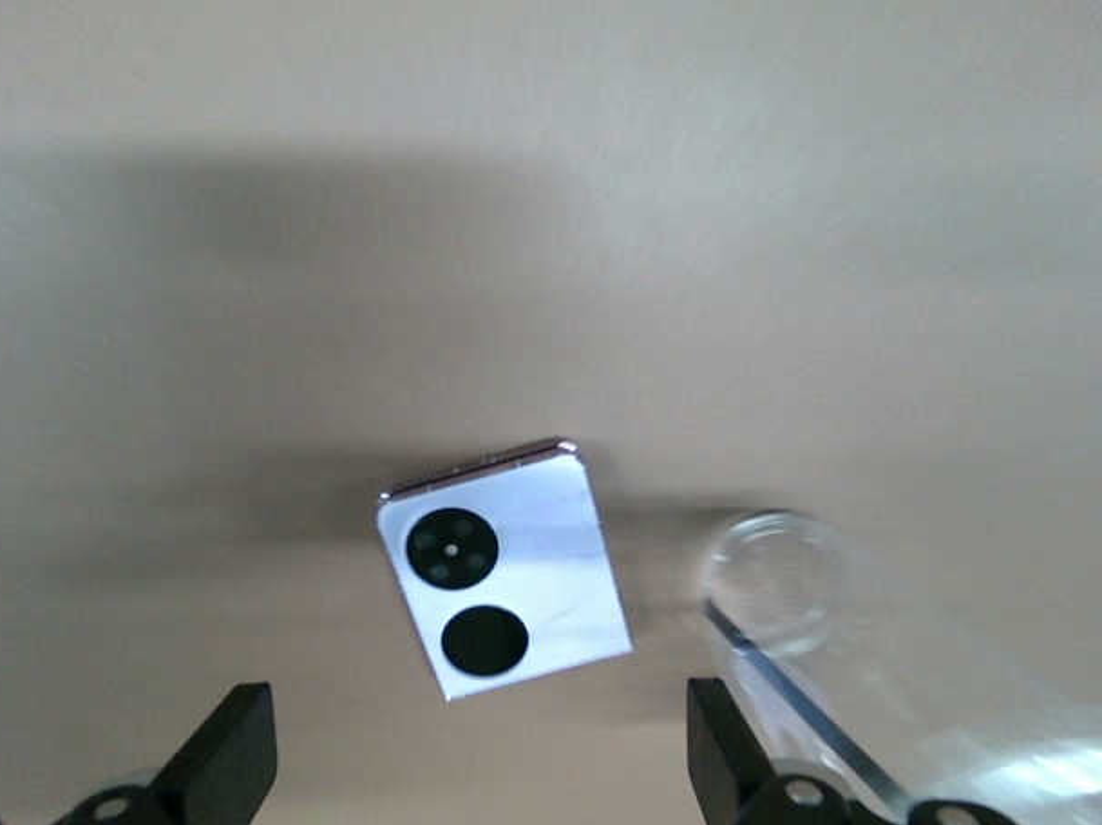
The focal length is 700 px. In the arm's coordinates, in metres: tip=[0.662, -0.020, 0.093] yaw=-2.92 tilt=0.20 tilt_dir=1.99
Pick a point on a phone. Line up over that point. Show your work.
Phone: pixel (496, 547)
Going straight down, the gripper lands at: (484, 530)
Offset right in the picture ≈ 0.004 m
Offset up in the picture ≈ -0.007 m
Picture right, in the arm's axes = (cos(yaw), sin(yaw)) = (cos(-2.92), sin(-2.92)) = (-0.976, -0.220)
Picture up, in the arm's axes = (-sin(yaw), cos(yaw)) = (0.220, -0.976)
Move = offset right × picture right + offset up × picture up = 0.004 × (-0.976, -0.220) + (-0.007) × (0.220, -0.976) = (-0.005, 0.006) m
Target = tip + move = (0.662, -0.020) + (-0.005, 0.006) = (0.657, -0.014) m
Distance to move = √((-0.005)² + 0.006²) = 0.008 m
Lined up already (within 0.02 m)? 0.008 < 0.02, so yes
